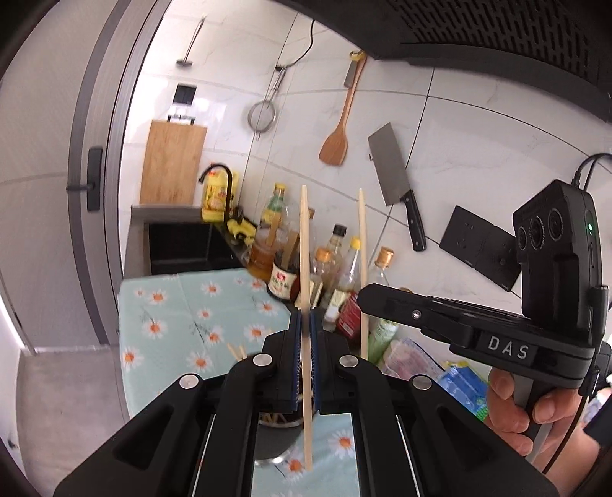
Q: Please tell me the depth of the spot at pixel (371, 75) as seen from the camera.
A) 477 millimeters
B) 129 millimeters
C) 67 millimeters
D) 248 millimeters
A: A
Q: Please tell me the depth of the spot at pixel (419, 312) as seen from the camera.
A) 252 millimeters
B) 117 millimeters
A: B
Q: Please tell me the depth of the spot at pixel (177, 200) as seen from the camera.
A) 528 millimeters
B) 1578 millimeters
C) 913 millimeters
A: C
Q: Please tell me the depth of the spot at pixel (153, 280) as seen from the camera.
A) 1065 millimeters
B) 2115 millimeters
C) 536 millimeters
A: C
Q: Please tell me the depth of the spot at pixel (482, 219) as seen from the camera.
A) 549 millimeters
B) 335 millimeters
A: B
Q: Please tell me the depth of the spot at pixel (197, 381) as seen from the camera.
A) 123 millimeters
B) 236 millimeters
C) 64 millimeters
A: C
